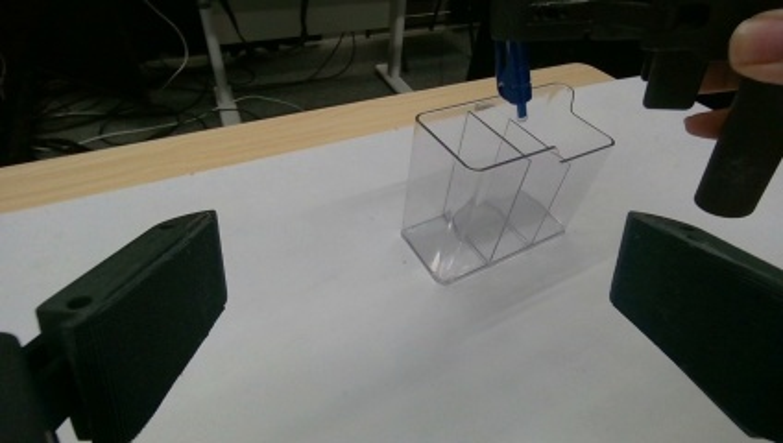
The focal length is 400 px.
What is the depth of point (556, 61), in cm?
131.8
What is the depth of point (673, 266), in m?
0.08
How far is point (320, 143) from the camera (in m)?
0.42
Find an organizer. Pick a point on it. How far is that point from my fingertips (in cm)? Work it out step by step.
Where the fingertips would meet: pixel (428, 244), depth ≈ 11.2 cm
Organizer: pixel (503, 198), depth ≈ 23.6 cm
Ahead = object depth - fingertip depth = 23.6 - 11.2 = 12.4 cm
Right of the fingertips ≈ 5.6 cm
Down from the fingertips ≈ -2.0 cm
Straight-line distance = √(ahead² + right² + down²) = √(12.4² + 5.6² + (-2.0)²) = 13.8 cm
